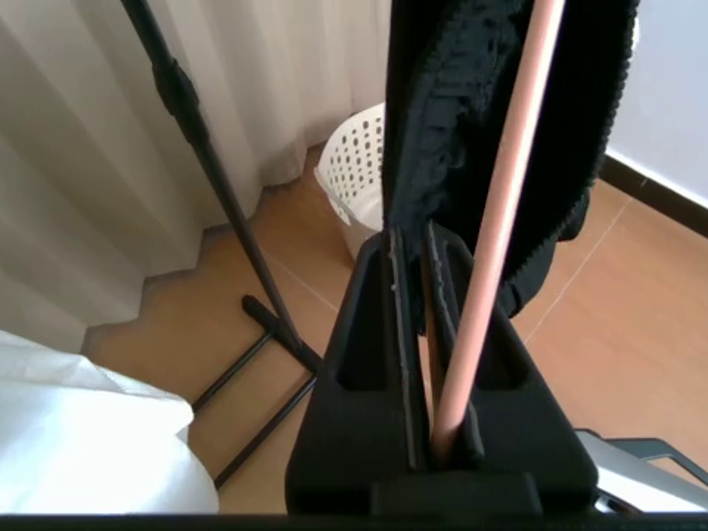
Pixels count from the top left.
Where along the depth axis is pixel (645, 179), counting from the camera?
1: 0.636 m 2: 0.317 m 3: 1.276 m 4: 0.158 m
3
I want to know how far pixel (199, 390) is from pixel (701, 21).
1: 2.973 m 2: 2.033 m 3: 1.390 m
3
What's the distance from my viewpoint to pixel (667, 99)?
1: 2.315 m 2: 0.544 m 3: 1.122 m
3
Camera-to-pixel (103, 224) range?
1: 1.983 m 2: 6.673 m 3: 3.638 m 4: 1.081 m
4
